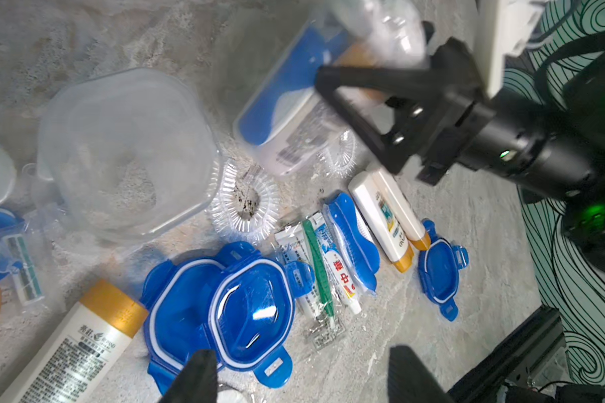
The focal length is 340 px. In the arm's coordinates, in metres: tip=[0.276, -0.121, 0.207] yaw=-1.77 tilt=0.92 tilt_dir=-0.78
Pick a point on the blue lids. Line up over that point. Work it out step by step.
Blue lids: at (221, 307)
Going straight down, the gripper lands at: (143, 299)
Error right in the picture ≈ 0.059 m
Error up in the picture ≈ -0.009 m
Picture right, in the arm's axes = (cos(yaw), sin(yaw)) = (cos(-1.77), sin(-1.77)) = (-0.198, -0.980)
Picture up, in the arm's axes = (-sin(yaw), cos(yaw)) = (0.980, -0.198)
Move = error right × picture right + error up × picture up = 0.059 × (-0.198, -0.980) + (-0.009) × (0.980, -0.198) = (-0.021, -0.056) m
Goal = tip + move = (0.276, -0.121) + (-0.021, -0.056) = (0.255, -0.177) m
Distance to move = √((-0.021)² + (-0.056)²) = 0.060 m
Lined up already (within 0.02 m)? 0.060 ≥ 0.02, so no
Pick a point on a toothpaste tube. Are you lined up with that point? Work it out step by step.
Toothpaste tube: at (342, 279)
Going straight down, the gripper lands at: (143, 299)
Error right in the picture ≈ 0.192 m
Error up in the picture ≈ 0.008 m
Picture right, in the arm's axes = (cos(yaw), sin(yaw)) = (cos(-1.77), sin(-1.77)) = (-0.198, -0.980)
Picture up, in the arm's axes = (-sin(yaw), cos(yaw)) = (0.980, -0.198)
Move = error right × picture right + error up × picture up = 0.192 × (-0.198, -0.980) + 0.008 × (0.980, -0.198) = (-0.030, -0.190) m
Goal = tip + move = (0.276, -0.121) + (-0.030, -0.190) = (0.246, -0.311) m
Distance to move = √((-0.030)² + (-0.190)²) = 0.192 m
Lined up (within 0.02 m)? 0.192 ≥ 0.02, so no
